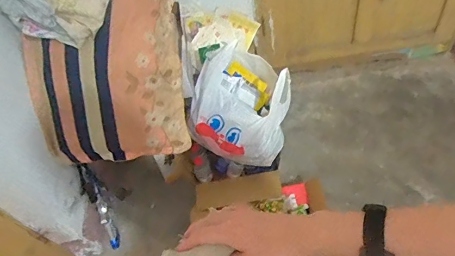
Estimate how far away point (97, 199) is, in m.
1.447
